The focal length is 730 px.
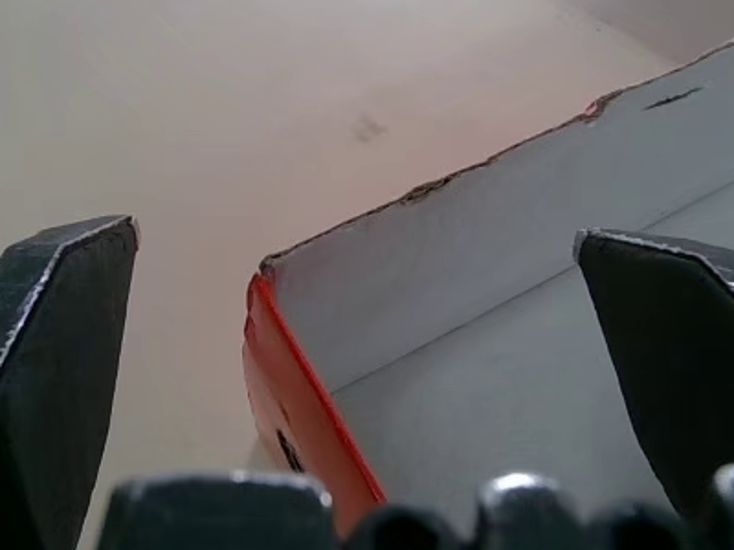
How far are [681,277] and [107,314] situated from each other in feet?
0.213

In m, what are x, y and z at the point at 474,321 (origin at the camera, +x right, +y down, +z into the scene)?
(0.026, 0.011, 0.182)

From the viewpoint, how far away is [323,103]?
212 millimetres

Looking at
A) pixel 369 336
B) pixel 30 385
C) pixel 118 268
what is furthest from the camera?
pixel 369 336

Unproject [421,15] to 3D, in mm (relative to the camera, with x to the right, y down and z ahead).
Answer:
(18, -86, 236)

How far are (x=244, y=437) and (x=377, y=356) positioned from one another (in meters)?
0.034

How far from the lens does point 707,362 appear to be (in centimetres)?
7.7

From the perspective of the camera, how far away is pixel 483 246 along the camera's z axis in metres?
0.144

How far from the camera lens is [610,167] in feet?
0.493

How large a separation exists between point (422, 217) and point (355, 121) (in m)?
0.100

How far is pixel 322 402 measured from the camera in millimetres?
100

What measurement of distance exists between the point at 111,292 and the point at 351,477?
41mm

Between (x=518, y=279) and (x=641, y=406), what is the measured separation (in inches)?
3.32

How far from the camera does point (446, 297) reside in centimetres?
15.8

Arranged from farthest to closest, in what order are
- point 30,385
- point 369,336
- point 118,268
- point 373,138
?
1. point 373,138
2. point 369,336
3. point 118,268
4. point 30,385

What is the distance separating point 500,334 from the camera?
0.181m

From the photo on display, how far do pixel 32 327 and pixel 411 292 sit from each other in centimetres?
8.9

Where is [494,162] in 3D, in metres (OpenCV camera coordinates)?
(0.020, -0.018, 0.116)

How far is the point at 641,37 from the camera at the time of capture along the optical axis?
9.46 inches

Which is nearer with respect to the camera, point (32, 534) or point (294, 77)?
point (32, 534)

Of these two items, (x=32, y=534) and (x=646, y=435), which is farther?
(x=646, y=435)

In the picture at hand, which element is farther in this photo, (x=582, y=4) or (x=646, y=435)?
(x=582, y=4)

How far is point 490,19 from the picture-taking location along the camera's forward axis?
0.238 metres
